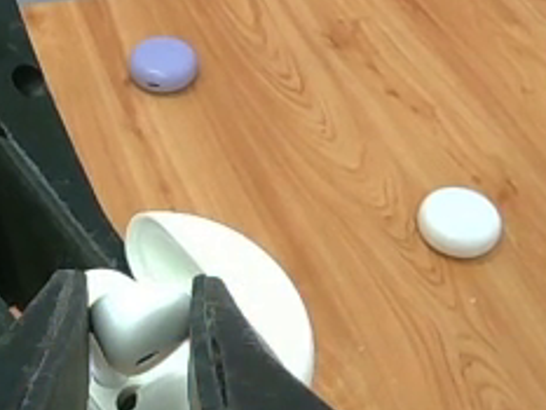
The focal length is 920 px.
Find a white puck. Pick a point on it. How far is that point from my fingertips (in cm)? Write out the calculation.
Where the fingertips would meet: pixel (140, 299), depth: about 14.9 cm
White puck: pixel (455, 219), depth: about 54.8 cm
Ahead = object depth - fingertip depth = 54.8 - 14.9 = 39.9 cm
Right of the fingertips: about 17.2 cm
Down from the fingertips: about 0.4 cm
Straight-line distance = sqrt(ahead^2 + right^2 + down^2) = sqrt(39.9^2 + 17.2^2 + 0.4^2) = 43.5 cm
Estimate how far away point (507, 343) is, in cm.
50.6
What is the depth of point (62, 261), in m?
0.204
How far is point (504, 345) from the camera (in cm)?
50.5
